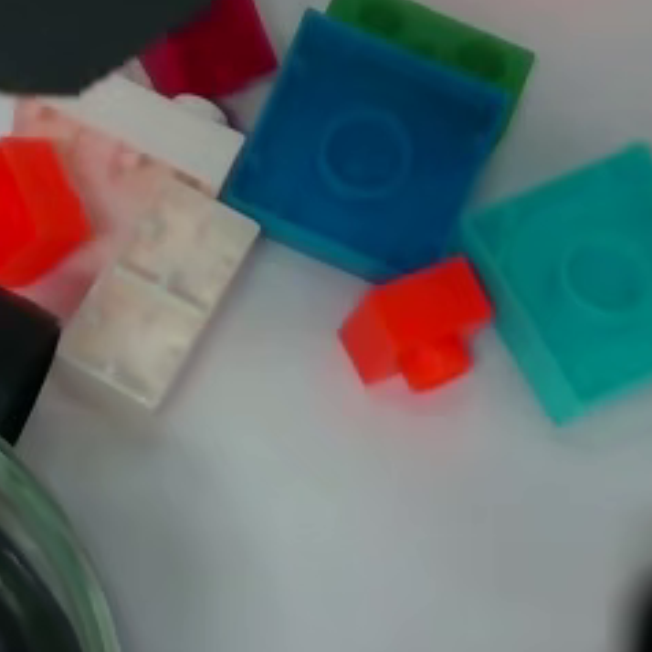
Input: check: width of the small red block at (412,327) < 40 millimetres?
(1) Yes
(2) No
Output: 1
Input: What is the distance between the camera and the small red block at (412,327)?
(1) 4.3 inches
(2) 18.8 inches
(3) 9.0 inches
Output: 3
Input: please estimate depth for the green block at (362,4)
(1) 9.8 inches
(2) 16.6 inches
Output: 1
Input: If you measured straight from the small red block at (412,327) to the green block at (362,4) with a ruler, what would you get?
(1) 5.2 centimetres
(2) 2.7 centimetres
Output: 1
